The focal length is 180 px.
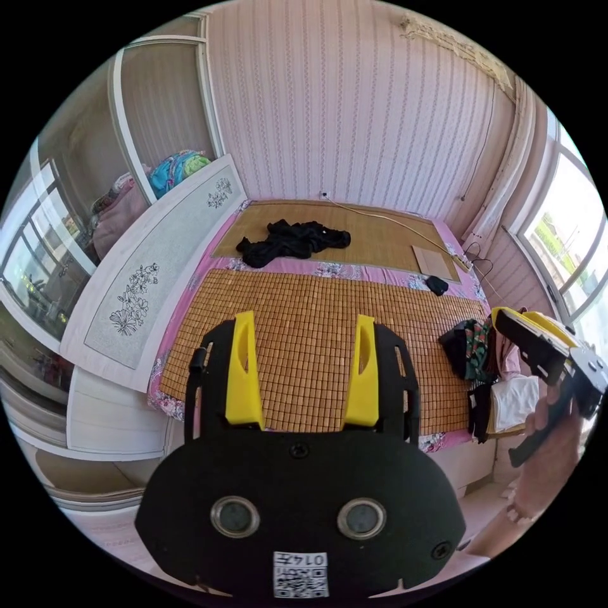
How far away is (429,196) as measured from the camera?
1180 mm

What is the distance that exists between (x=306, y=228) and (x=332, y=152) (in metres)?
0.74

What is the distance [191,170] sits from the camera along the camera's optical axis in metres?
0.95

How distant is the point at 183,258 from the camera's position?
90.7cm

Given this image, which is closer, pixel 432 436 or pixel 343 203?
pixel 432 436

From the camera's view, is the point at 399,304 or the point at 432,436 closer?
the point at 432,436

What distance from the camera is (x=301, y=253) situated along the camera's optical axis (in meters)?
1.04

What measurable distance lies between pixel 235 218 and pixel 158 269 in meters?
0.82

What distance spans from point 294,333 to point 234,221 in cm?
109.0

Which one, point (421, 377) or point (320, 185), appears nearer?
point (421, 377)

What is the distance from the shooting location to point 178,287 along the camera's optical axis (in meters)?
0.90

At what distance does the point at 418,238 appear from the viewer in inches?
46.05

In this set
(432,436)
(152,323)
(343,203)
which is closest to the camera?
(432,436)

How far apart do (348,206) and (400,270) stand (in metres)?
0.78

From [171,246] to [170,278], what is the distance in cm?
18.8

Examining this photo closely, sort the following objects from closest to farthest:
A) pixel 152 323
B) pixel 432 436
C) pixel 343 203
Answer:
1. pixel 432 436
2. pixel 152 323
3. pixel 343 203

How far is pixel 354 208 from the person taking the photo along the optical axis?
1.35 meters

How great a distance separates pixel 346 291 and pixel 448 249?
1.04 metres

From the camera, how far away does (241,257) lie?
1071 millimetres

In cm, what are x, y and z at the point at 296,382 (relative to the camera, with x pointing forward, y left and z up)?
(70.5, 4.4, -29.8)

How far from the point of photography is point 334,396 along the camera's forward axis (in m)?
0.67

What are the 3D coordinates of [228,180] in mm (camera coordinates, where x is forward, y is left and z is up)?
(1174, 659, 1097)

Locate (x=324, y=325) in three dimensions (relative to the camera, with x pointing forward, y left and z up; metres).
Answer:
(0.835, -0.082, -0.069)
